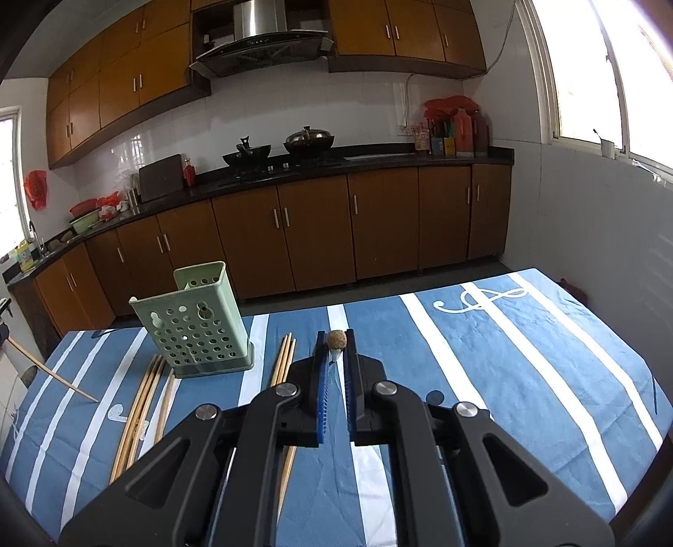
Q: Let me know the depth of the green holder located at (197, 324). Don't use digits.
A: Twenty-eight centimetres
Q: What's the as-the-crow-flies distance from the green holder located at (197, 324) to the surface at (461, 189)? Don't use digits.
A: One hundred fifty-seven centimetres
Q: Need depth of the surface at (509, 148) from the camera. Don't use digits.
A: One hundred thirty-three centimetres
Q: I need to know which of the surface at (323, 155) and the surface at (437, 173) is farther from the camera.
A: The surface at (323, 155)
Q: Range to the surface at (543, 178)? Don't use digits.
A: One hundred twelve centimetres
Q: Less than 60 centimetres between the lens and the surface at (150, 286)? Answer yes or no.
A: No
